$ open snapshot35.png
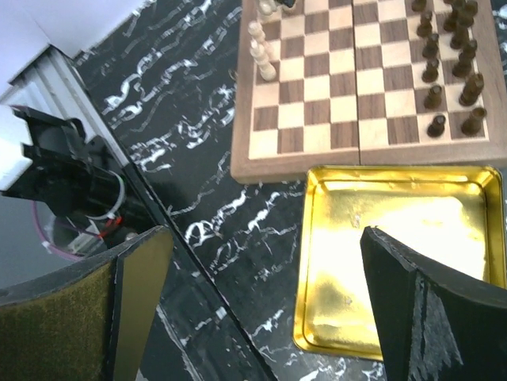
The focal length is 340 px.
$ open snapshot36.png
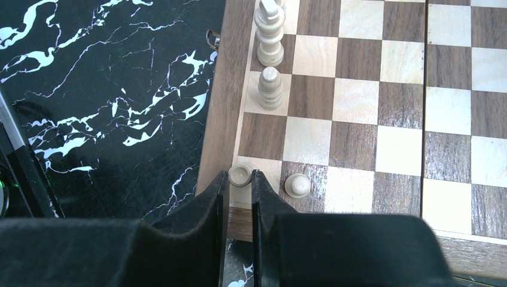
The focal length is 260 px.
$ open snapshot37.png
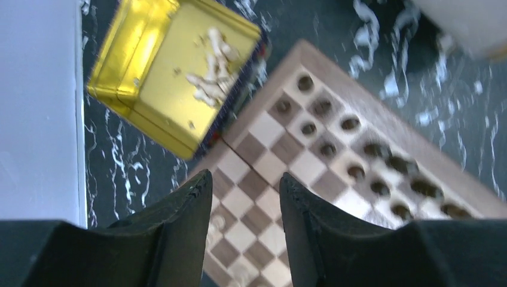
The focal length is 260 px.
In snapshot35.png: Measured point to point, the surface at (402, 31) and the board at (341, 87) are 0.092 meters apart.
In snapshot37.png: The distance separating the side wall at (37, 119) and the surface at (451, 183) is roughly 0.535 meters.
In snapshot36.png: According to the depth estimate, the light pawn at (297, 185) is 0.161 meters from the camera.
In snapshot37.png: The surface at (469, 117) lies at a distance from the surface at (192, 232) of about 0.303 meters.
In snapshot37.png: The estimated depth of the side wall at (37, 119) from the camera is 0.380 meters.
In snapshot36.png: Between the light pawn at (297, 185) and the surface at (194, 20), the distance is 0.167 meters.
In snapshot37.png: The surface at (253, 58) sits 0.275 meters from the camera.
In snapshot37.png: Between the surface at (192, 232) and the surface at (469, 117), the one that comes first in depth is the surface at (192, 232).
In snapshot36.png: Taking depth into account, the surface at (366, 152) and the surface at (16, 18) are 0.327 meters apart.
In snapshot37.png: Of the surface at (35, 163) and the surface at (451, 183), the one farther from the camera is the surface at (35, 163).
